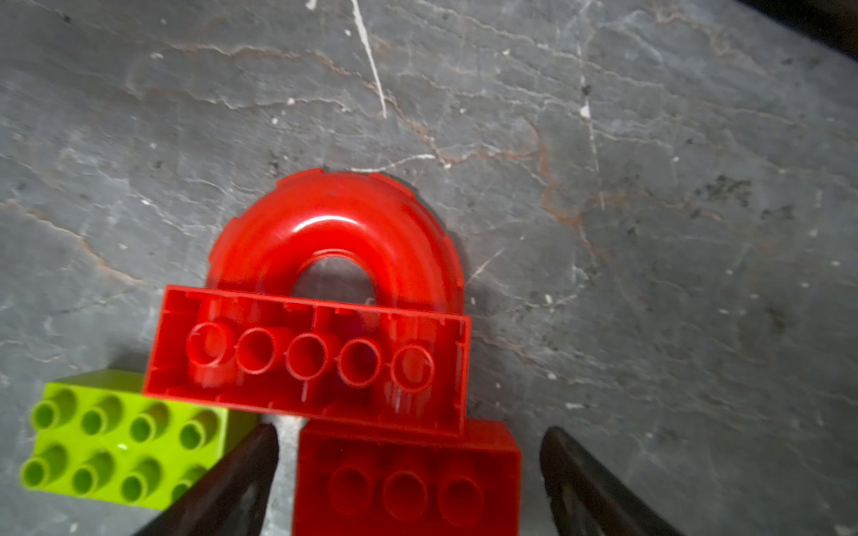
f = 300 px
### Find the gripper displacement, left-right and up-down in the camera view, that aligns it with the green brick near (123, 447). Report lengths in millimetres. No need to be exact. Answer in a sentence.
Lining the jaws up with the green brick near (123, 447) requires a translation of 89 mm left and 2 mm down.

